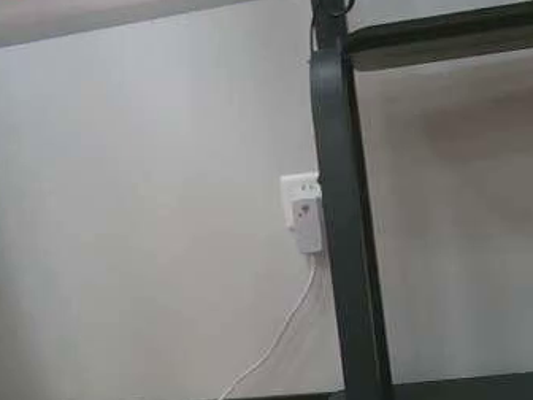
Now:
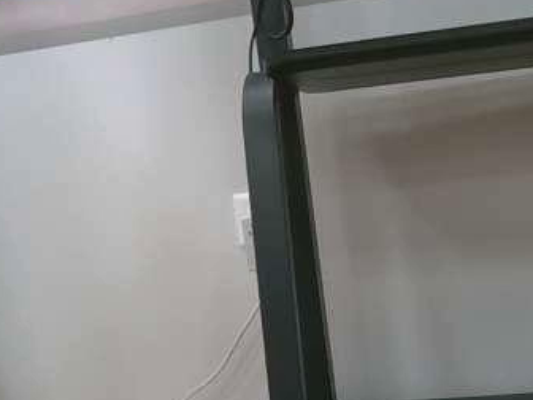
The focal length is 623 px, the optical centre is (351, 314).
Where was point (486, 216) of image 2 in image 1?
out of view
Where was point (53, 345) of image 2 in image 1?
[98, 332]
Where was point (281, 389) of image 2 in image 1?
[356, 368]
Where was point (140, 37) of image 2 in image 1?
[185, 18]
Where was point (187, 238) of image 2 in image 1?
[235, 222]
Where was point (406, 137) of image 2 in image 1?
[457, 114]
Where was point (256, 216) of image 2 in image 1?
[328, 196]
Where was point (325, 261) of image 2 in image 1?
[375, 241]
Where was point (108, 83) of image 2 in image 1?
[152, 66]
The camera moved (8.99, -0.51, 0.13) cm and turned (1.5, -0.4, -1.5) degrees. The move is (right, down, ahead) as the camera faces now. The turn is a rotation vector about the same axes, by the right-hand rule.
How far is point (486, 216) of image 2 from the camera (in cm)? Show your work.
Same point in image 1: out of view, so can't triangulate
Depth ≈ 94.5 cm
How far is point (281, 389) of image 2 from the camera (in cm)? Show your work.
Same point in image 1: (356, 368)
Lens distortion: small
Corrected for the turn = (356, 368) rotated by (-1.5, 0.4, 1.5) degrees = (359, 385)
Parallax in x = 359 − 281 = 78 px
Pixels from centre = 359 − 351 = 8 px
Depth = (focal length × move right − pixels from centre × move ahead) / parallax = (623 × 8.99 − 8 × 0.13) / 78 = (5600.77 − 1.04) / 78 = 5599.73 / 78 = 71.8 cm
